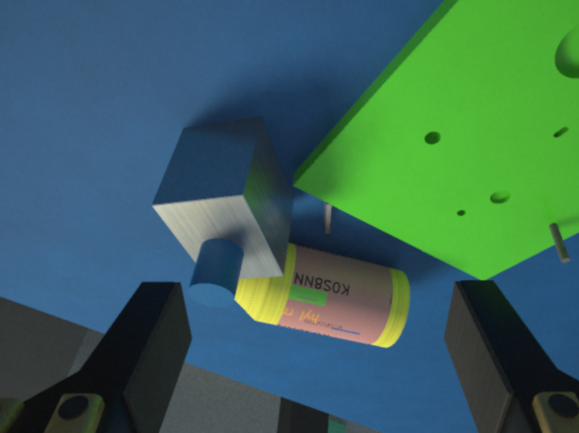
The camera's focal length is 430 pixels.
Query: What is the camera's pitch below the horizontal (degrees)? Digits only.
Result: 40
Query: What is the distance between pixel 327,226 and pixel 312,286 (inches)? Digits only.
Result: 2
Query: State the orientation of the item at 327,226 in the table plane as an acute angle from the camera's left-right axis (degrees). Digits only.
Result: 88
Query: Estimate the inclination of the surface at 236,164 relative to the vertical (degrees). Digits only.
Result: 0
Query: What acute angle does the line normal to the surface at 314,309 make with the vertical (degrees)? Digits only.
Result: 34
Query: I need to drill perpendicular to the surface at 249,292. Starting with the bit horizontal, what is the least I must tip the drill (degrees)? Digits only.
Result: 47
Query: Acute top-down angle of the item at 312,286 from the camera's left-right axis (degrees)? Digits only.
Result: 15
